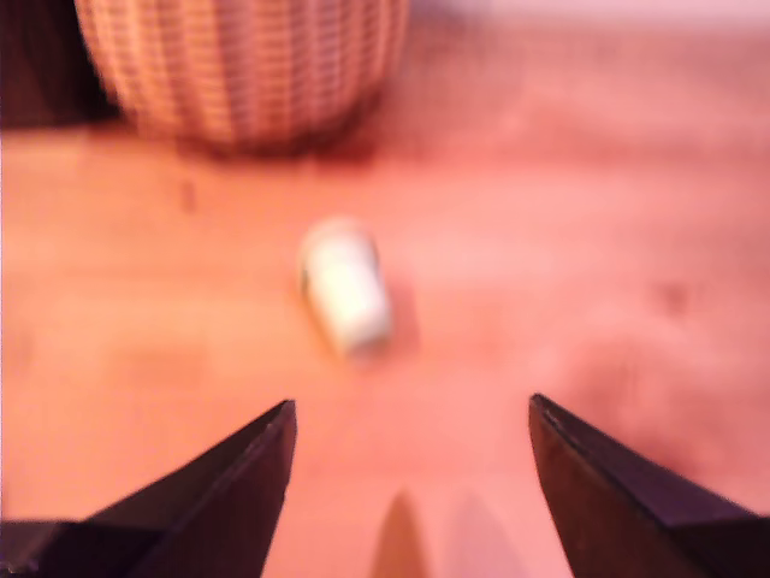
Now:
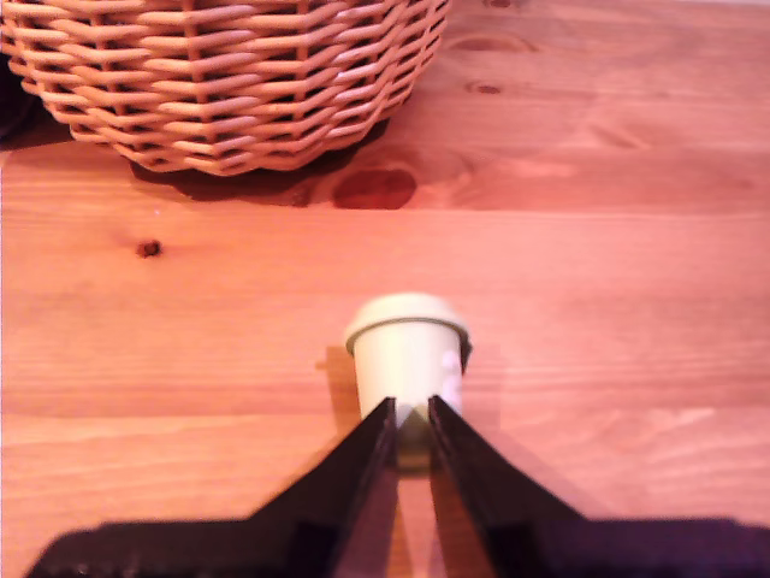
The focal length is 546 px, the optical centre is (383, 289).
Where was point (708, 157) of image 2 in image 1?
[598, 128]
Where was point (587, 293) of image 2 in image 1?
[485, 213]
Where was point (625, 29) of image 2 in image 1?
[559, 38]
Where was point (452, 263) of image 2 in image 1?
[394, 194]
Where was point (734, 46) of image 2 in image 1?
[647, 49]
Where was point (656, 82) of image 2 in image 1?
[573, 77]
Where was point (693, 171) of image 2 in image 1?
[584, 138]
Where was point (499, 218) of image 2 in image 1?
[432, 168]
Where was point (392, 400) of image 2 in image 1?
moved
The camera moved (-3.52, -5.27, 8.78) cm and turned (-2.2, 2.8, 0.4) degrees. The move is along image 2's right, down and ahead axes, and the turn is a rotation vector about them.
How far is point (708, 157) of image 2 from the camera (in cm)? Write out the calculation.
Same point in image 1: (598, 128)
Lens distortion: small
With the camera's turn undone = (598, 128) rotated by (2.2, -2.8, -0.4) degrees = (569, 107)
Disparity in x = 569 − 708 = -139 px
Pixels from centre = 569 − 383 = 186 px
Depth = (focal length × move right − pixels from centre × move ahead) ÷ disparity = (546 × (-3.52) − 186 × 8.78) ÷ (-139) = (-1921.92 − 1633.08) ÷ (-139) = -3555 ÷ (-139) = 25.6 cm
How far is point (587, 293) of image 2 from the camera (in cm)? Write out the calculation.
Same point in image 1: (485, 213)
Lens distortion: small
With the camera's turn undone = (485, 213) rotated by (2.2, -2.8, -0.4) degrees = (458, 192)
Disparity in x = 458 − 587 = -129 px
Pixels from centre = 458 − 383 = 75 px
Depth = (focal length × move right − pixels from centre × move ahead) ÷ disparity = (546 × (-3.52) − 75 × 8.78) ÷ (-129) = (-1921.92 − 658.5) ÷ (-129) = -2580.42 ÷ (-129) = 20.0 cm
